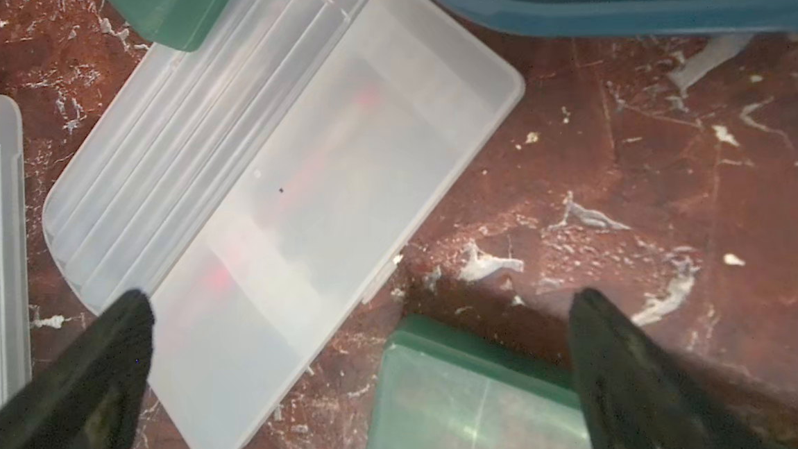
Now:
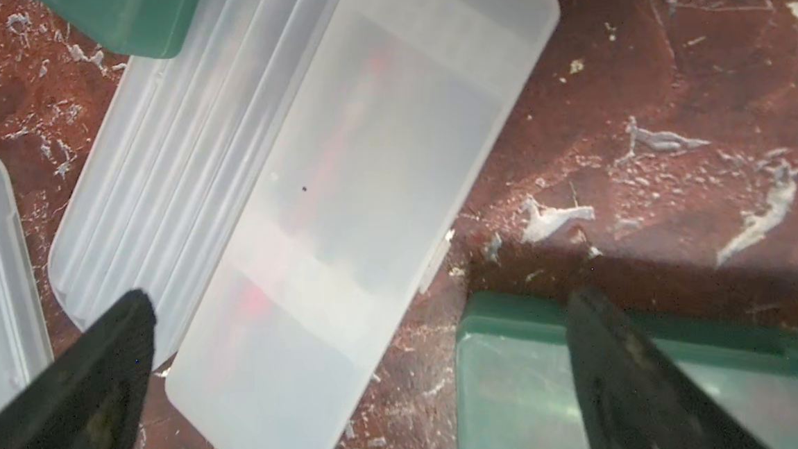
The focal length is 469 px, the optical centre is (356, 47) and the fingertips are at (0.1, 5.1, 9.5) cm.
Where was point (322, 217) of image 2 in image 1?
[291, 218]
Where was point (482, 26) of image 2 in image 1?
[457, 87]
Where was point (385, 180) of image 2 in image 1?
[351, 199]
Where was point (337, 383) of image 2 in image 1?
[276, 365]
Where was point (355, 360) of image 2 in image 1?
[295, 349]
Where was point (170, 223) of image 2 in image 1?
[159, 195]
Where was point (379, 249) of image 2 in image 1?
[334, 257]
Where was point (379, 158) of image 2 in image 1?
[350, 179]
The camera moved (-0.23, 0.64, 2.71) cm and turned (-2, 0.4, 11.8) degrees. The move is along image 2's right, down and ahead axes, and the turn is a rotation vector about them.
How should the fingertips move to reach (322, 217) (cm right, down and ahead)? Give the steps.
Match in image 1: (291, 218)
Lens distortion: small
Without the rotation = (291, 218) rotated by (2, -0.4, -11.8) degrees = (323, 210)
Parallax in y = 210 - 217 = -7 px, too small to triangulate
Estimated depth ≈ 16.8 cm
Right of the camera ≈ -1.2 cm
Down from the camera ≈ 5.7 cm
From the fingertips = (right, down, depth) - fingertips = (-1.2, 5.7, 16.8) - (0.1, 5.1, 9.5) = (-1.3, 0.6, 7.3) cm
Between the fingers? no
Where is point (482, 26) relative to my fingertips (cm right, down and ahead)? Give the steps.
Match in image 1: (457, 87)
Lens distortion: small
Without the rotation = (457, 87) rotated by (2, -0.4, -11.8) degrees = (458, 50)
Parallax in x = 458 - 482 = -24 px
Pixels from centre = 458 - 356 = 102 px
Depth = (focal length × move right - pixels from centre × move ahead) / parallax = (469 × (-0.23) - 102 × 2.71) / (-24) = (-107.87 - 276.42) / (-24) = -384.29 / (-24) = 16.0 cm
Right of the camera = (x - centre x) × depth / focal length = (482 - 356) × 16.0 / 469 = 4.3 cm
Down from the camera = (y - centre y) × depth / focal length = (26 - 47) × 16.0 / 469 = -0.7 cm
From the fingertips = (right, down, depth) - fingertips = (4.3, -0.7, 16.0) - (0.1, 5.1, 9.5) = (4.2, -5.8, 6.5) cm
Between the fingers? no
